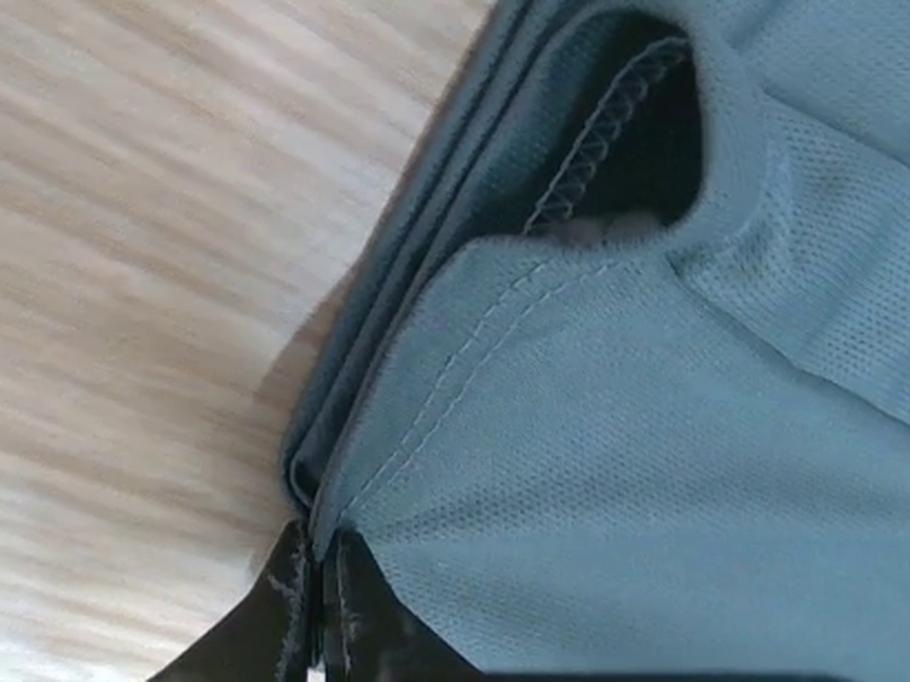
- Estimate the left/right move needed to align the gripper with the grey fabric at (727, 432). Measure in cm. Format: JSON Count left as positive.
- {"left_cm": -7.7}
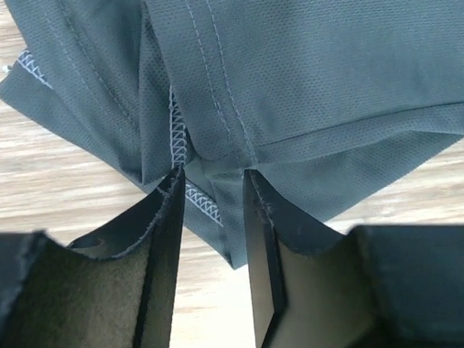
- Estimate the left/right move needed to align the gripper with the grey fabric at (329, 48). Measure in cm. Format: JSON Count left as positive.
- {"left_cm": -4.5}
